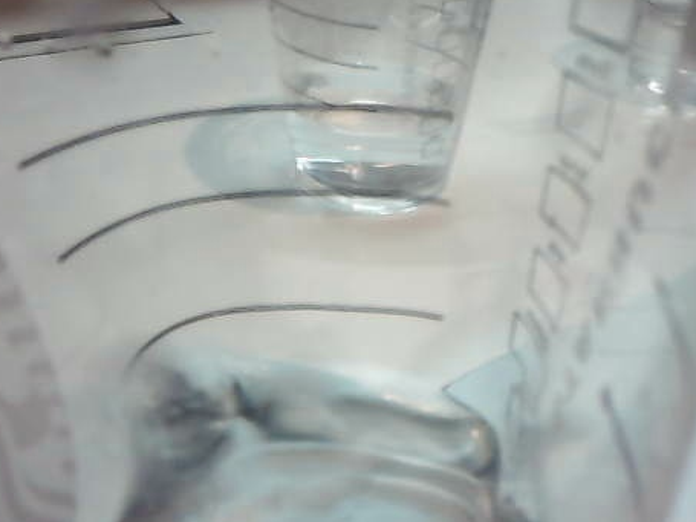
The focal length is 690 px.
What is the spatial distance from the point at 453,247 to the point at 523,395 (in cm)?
8.0

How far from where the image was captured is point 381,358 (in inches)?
7.95

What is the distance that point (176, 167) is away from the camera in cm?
29.2

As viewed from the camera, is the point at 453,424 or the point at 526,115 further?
the point at 526,115

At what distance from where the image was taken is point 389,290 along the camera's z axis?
0.758ft

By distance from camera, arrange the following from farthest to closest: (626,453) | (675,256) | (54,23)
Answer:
(54,23) > (675,256) > (626,453)

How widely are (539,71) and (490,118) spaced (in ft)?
0.251

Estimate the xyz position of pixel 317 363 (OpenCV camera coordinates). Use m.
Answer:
(-0.009, 0.030, 0.202)

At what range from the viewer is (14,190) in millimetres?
277

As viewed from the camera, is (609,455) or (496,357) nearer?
(609,455)

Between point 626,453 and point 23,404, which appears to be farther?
point 23,404

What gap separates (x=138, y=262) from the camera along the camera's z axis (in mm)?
244

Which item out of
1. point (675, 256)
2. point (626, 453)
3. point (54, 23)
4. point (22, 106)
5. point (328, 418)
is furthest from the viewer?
point (54, 23)

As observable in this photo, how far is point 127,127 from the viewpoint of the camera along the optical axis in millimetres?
312

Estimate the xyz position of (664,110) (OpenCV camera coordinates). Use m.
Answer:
(0.163, -0.077, 0.346)

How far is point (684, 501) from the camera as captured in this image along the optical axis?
0.418 feet

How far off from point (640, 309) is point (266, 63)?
0.230 metres

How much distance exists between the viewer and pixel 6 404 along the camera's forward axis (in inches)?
7.60

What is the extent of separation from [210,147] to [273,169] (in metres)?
0.032

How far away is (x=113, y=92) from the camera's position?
32.6 cm

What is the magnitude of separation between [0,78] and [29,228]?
0.360 feet

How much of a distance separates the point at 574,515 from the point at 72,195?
21.6cm

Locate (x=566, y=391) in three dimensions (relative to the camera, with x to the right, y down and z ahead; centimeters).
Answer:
(5.9, 3.5, 18.3)
